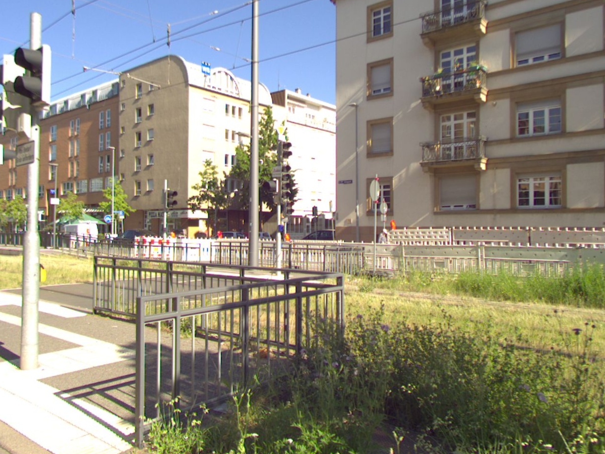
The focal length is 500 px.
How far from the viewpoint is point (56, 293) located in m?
11.0

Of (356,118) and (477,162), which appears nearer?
(477,162)

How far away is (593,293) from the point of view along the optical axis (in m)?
10.5

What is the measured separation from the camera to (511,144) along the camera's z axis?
23670 millimetres

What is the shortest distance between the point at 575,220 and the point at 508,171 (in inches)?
136

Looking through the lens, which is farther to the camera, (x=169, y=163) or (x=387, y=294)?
(x=169, y=163)

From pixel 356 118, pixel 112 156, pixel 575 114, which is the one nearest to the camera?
pixel 575 114

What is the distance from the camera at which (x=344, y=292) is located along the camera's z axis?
11902mm

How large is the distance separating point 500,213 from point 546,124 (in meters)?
4.23

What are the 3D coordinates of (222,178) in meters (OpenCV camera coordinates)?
(-8.79, -5.18, 54.17)

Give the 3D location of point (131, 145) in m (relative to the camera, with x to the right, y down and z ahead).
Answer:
(-19.73, -9.13, 56.58)

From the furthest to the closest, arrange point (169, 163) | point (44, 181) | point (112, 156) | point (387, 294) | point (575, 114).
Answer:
point (44, 181) > point (112, 156) > point (169, 163) > point (575, 114) > point (387, 294)

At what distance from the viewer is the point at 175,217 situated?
170ft

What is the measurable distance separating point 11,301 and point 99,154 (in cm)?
5723

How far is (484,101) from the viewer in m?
24.4

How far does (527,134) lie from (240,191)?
116 ft

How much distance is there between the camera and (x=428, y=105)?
25.5 metres

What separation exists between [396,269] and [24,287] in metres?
9.97

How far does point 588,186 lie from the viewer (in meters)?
21.9

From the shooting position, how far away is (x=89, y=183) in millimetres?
63907

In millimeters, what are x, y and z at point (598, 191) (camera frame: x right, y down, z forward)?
(12077, -1434, 21643)

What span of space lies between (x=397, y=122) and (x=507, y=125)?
560cm

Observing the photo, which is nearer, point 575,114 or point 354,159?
point 575,114
